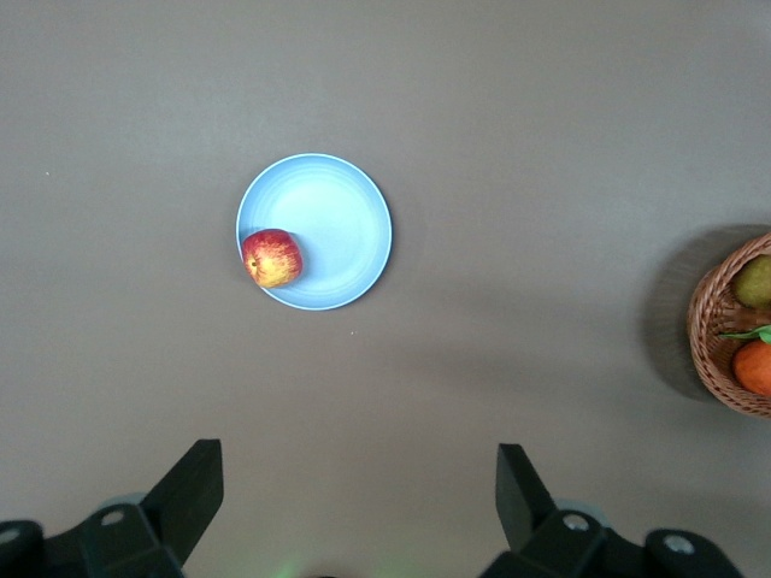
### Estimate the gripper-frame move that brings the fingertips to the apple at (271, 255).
left by 0.131 m; up by 0.073 m; forward by 0.403 m

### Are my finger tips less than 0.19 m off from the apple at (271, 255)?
no

